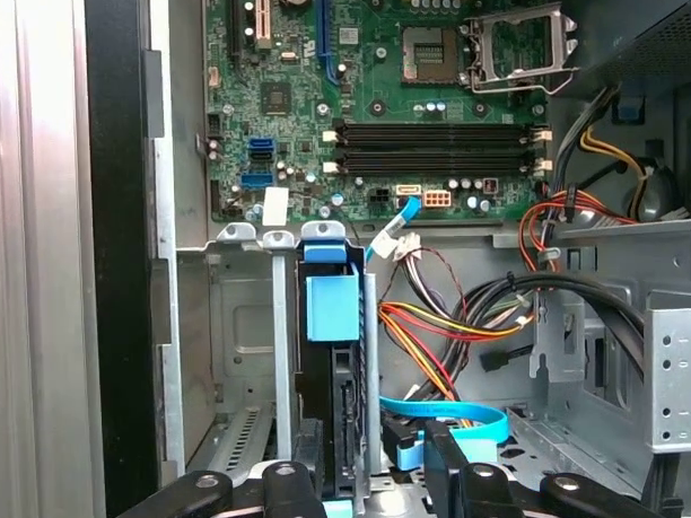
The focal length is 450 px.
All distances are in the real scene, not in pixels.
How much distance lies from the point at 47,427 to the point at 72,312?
89 mm

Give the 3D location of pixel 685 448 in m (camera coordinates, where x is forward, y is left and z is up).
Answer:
(0.184, -0.143, -0.080)

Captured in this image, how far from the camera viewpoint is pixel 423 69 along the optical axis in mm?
322

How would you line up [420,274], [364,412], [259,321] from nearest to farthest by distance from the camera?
[364,412]
[420,274]
[259,321]

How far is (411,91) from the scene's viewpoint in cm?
32.3

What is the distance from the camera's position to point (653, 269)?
8.94 inches

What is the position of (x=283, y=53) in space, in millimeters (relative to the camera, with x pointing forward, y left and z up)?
(314, 43, 144)

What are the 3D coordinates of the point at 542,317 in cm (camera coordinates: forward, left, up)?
(28.8, -12.8, -3.8)

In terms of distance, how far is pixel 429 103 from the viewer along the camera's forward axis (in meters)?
0.32

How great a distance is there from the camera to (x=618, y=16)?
263mm

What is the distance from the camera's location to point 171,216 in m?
0.17

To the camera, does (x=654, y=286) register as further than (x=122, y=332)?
Yes

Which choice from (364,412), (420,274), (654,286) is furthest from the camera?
(420,274)

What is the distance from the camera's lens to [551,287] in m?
0.28

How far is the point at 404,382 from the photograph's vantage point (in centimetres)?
34.1

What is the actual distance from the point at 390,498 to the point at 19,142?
1.132 feet

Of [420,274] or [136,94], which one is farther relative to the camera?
[420,274]

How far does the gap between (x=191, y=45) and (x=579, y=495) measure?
0.31 m

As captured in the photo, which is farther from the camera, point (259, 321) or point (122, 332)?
point (259, 321)

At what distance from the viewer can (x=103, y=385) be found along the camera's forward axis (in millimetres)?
158

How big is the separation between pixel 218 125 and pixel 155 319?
0.18 meters

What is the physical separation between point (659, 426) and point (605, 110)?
0.740 feet

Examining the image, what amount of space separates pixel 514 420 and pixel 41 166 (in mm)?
391
